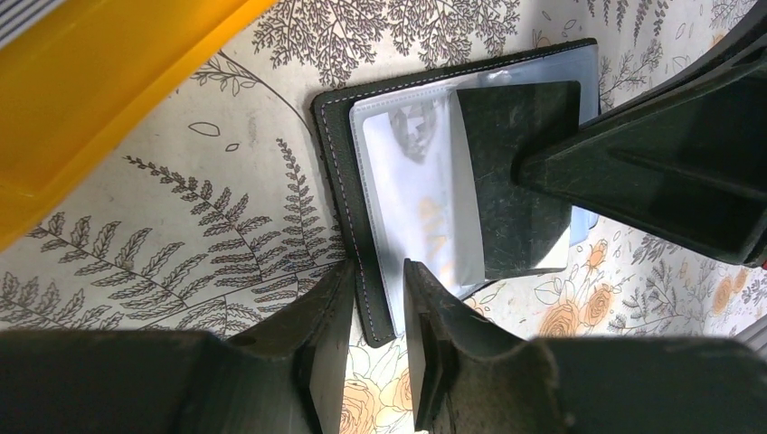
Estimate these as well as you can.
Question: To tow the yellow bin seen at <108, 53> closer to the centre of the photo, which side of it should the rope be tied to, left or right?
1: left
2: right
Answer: 2

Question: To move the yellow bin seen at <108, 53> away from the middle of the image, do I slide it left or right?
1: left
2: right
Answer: 1

